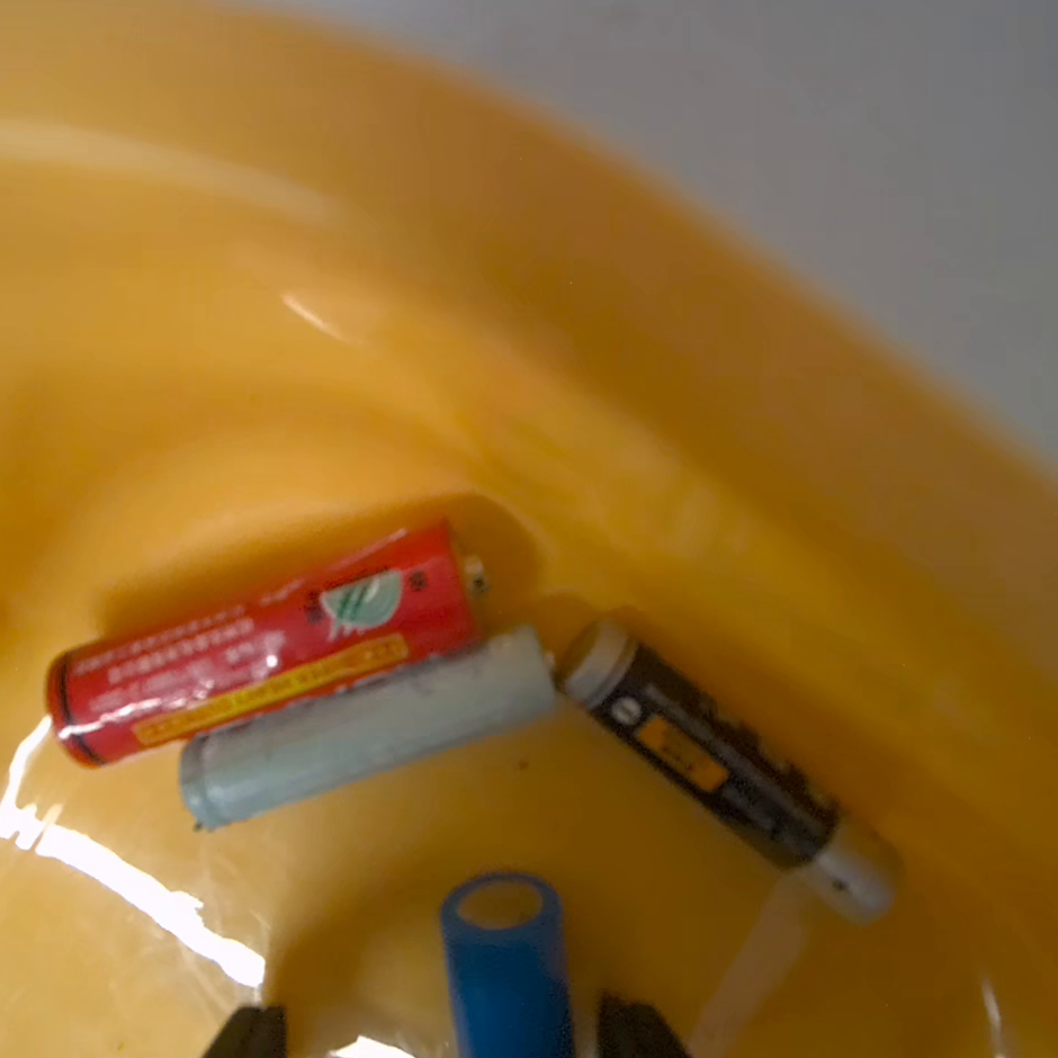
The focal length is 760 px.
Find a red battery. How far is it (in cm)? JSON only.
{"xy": [366, 616], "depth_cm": 7.9}
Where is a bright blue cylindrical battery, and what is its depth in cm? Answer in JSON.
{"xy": [501, 921], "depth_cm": 9.1}
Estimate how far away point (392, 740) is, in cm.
8.3
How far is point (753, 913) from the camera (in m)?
0.091
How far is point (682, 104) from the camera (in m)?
0.079
